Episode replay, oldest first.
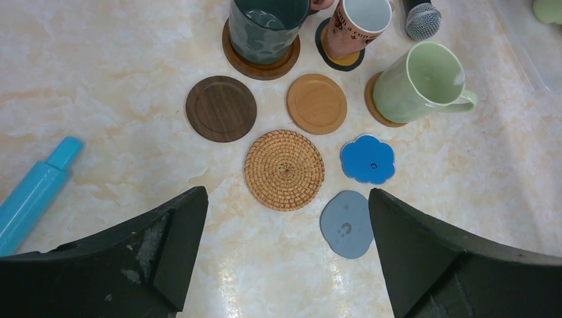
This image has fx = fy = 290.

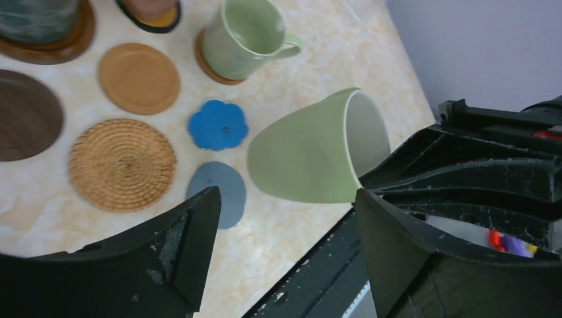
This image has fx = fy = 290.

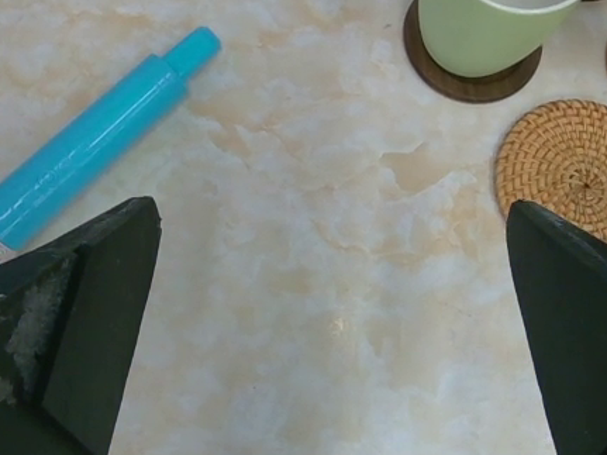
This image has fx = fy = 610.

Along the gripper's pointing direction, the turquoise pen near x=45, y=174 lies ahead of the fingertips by 11.6 cm.
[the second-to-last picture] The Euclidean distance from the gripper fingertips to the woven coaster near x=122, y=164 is 25.2 cm.
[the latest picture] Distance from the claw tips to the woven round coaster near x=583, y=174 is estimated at 26.7 cm.
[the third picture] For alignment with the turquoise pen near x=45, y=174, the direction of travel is left.
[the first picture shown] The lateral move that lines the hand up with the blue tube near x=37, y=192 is 24.9 cm left.
